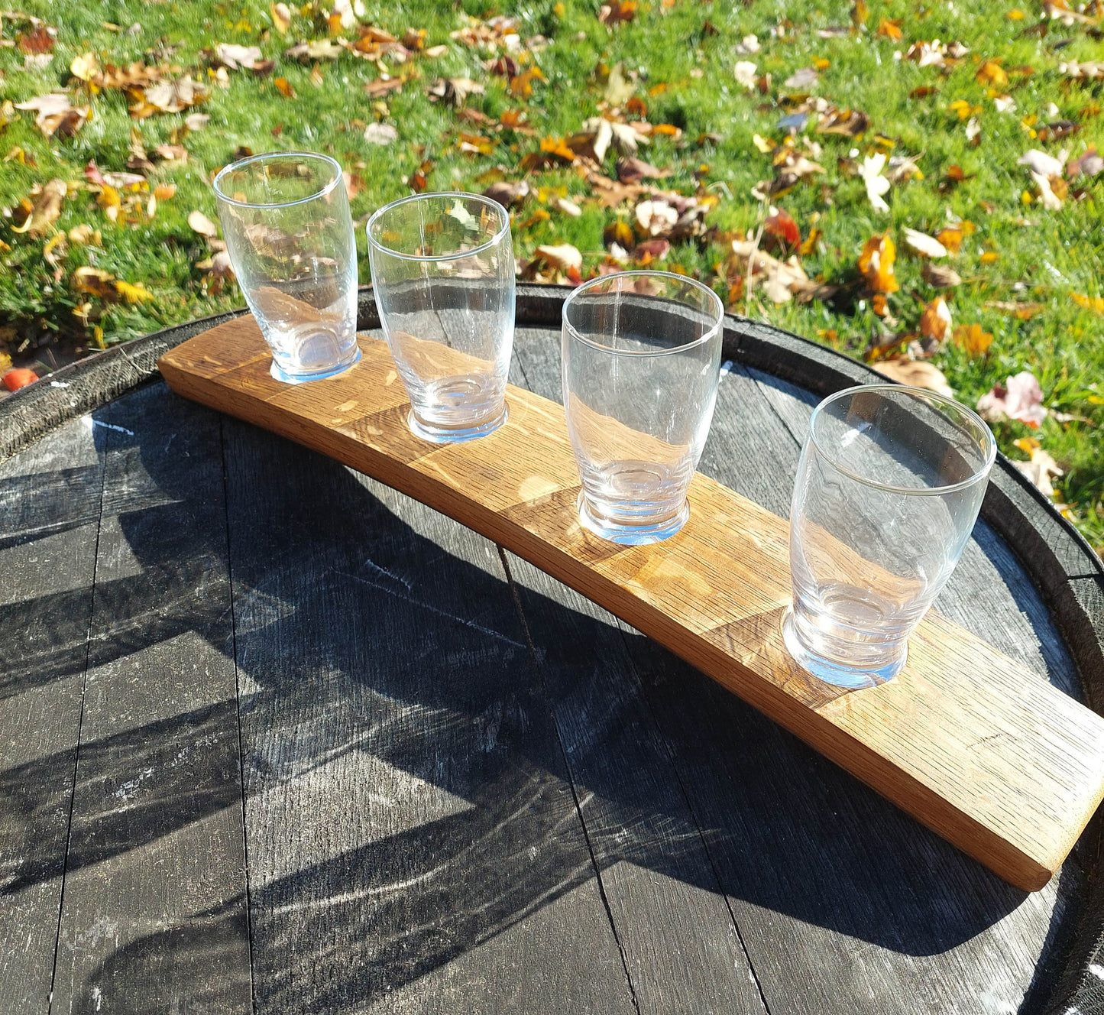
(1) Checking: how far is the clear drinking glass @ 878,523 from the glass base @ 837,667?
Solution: 6.8 centimetres.
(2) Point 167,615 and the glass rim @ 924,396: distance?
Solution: 30.9 centimetres.
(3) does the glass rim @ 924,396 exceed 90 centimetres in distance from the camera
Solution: No.
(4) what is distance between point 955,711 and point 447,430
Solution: 24.9 centimetres.
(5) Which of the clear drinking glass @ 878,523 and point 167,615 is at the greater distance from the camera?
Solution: Point 167,615.
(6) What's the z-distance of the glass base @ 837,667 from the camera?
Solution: 52.3 centimetres.
